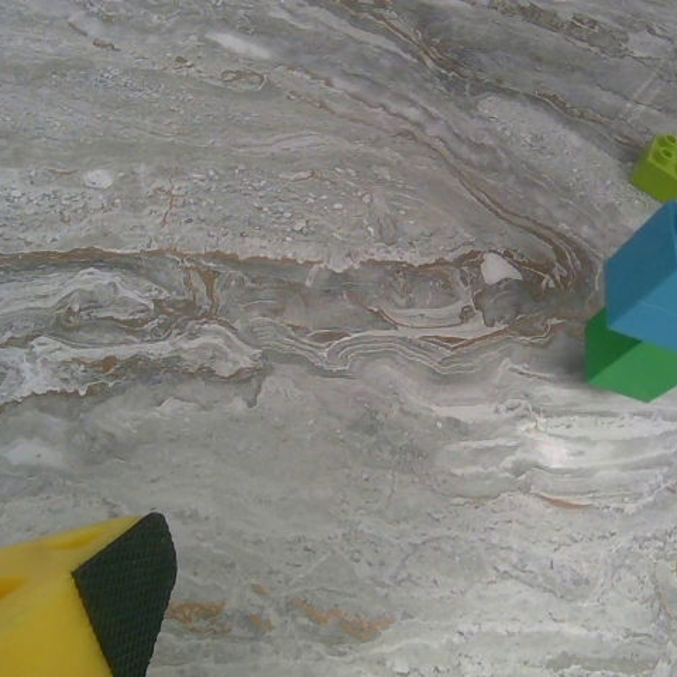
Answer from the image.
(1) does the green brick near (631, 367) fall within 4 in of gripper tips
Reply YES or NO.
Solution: NO
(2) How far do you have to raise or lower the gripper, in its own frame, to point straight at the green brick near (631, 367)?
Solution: 1.5 in down
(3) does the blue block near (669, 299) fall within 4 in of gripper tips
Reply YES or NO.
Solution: NO
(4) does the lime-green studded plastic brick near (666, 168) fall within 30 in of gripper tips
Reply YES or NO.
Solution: YES
